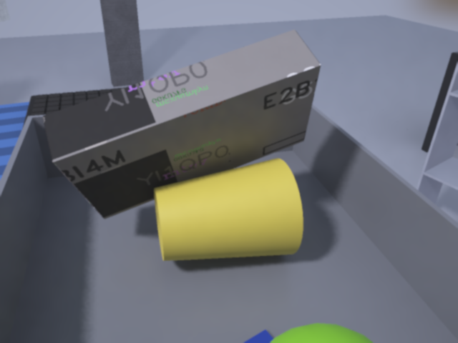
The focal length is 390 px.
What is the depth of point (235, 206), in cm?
27.8
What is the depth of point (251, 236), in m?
0.282
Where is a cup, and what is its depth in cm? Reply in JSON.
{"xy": [231, 214], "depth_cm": 27.7}
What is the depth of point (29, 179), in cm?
35.1
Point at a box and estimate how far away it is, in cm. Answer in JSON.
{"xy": [185, 123], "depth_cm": 25.3}
